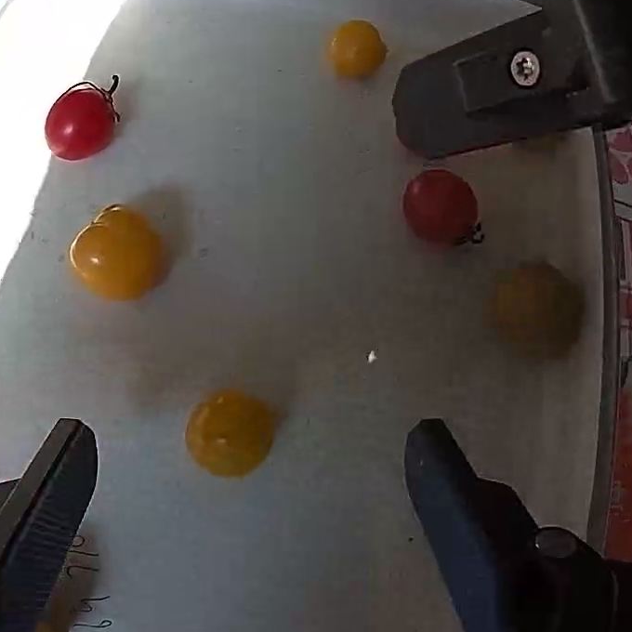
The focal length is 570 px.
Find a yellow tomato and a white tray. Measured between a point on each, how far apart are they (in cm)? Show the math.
Yellow tomato: at (231, 432), depth ≈ 12.8 cm
White tray: at (292, 621), depth ≈ 12.6 cm
Gap across the image ≈ 5.4 cm
Depth gap = 12.8 − 12.6 = 0.2 cm
Straight-line distance = √(gap across the image² + depth gap²) = √(5.4² + 0.2²) = 5.4 cm
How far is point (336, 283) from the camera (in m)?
0.160
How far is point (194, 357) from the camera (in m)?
0.151
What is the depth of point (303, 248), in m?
0.163
